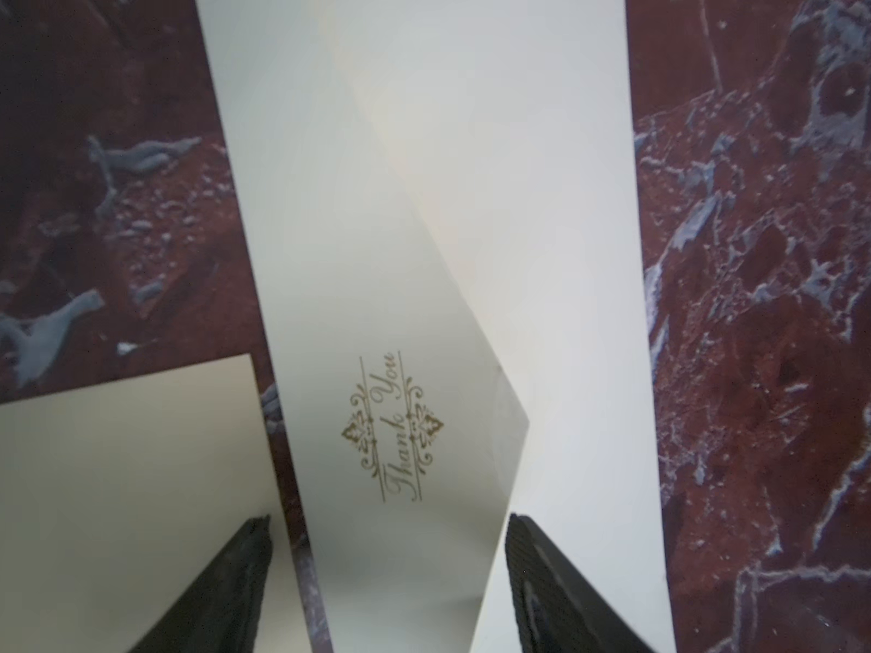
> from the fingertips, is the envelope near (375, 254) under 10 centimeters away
Yes.
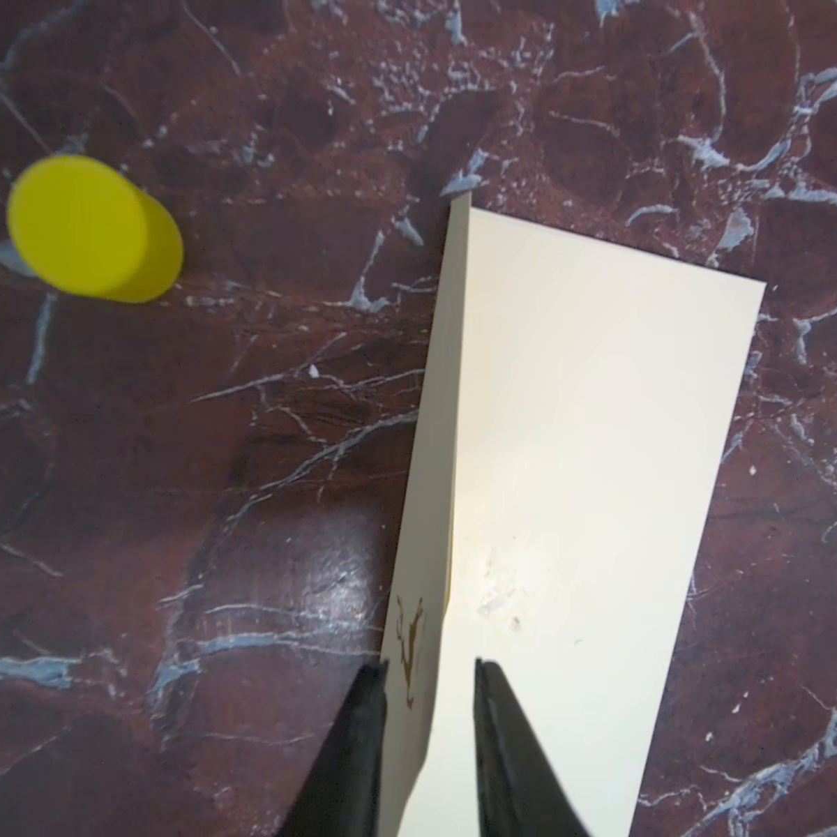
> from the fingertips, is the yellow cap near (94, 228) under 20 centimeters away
Yes.
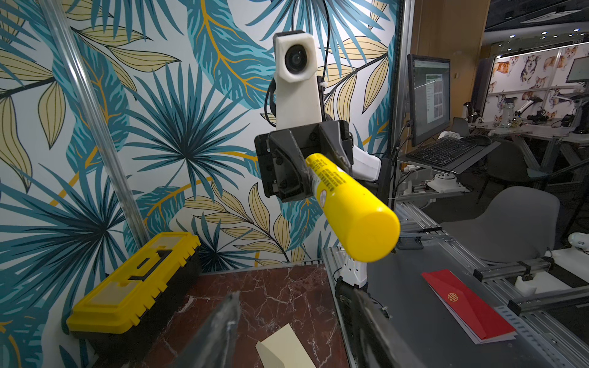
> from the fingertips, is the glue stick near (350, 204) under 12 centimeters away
Yes.
